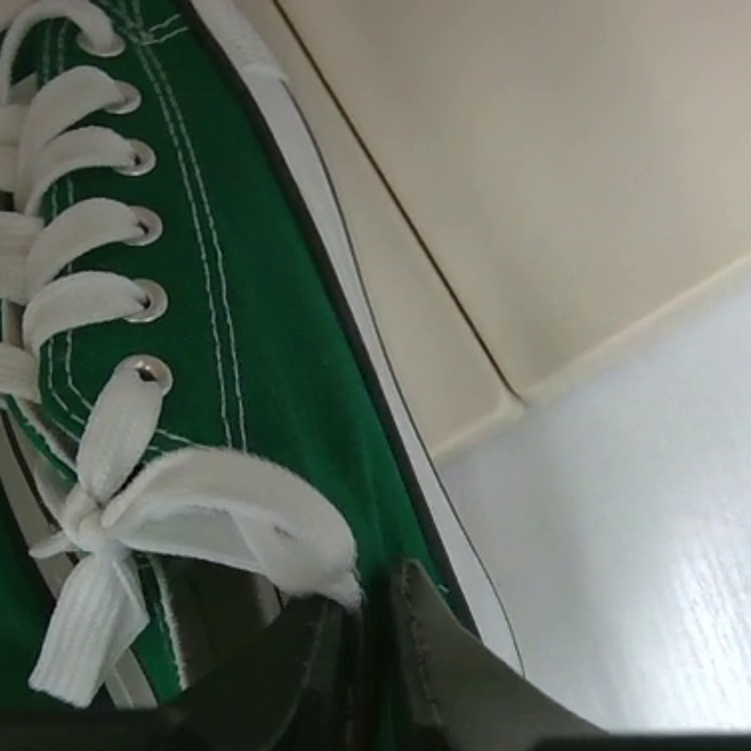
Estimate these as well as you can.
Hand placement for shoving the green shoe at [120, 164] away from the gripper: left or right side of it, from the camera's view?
Right
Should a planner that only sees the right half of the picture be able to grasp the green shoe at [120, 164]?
No
